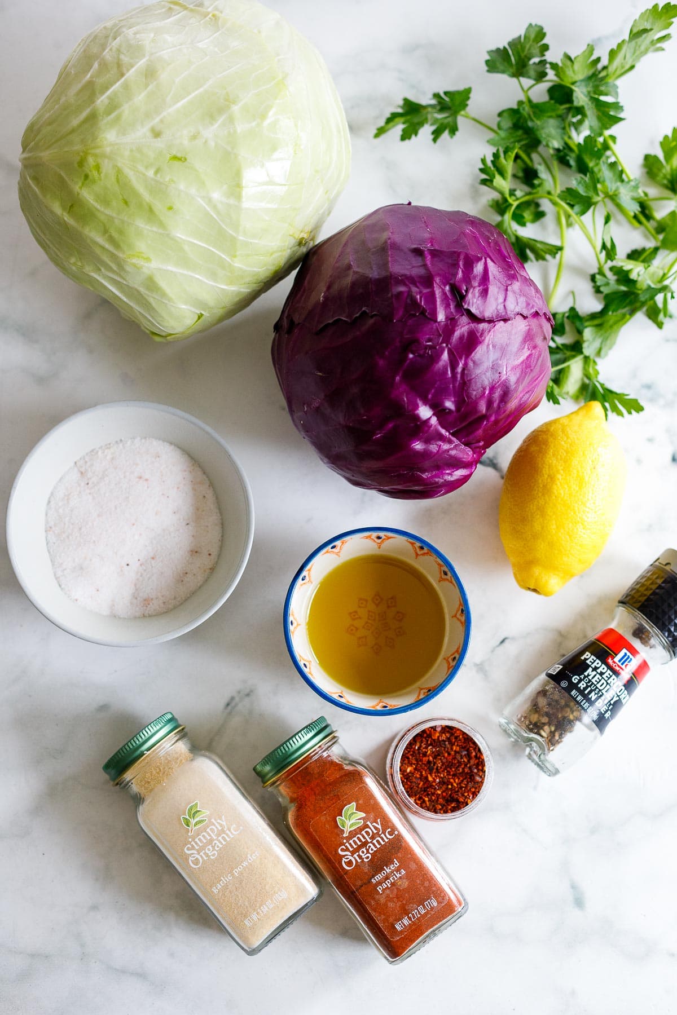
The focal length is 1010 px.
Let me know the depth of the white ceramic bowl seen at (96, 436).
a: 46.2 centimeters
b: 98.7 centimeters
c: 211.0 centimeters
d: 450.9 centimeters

a: 46.2 centimeters

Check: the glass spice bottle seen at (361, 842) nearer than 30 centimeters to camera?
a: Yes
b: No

b: No

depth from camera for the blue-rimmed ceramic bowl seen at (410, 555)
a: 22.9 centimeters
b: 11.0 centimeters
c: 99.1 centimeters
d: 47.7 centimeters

d: 47.7 centimeters

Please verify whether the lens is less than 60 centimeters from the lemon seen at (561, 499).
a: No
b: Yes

b: Yes

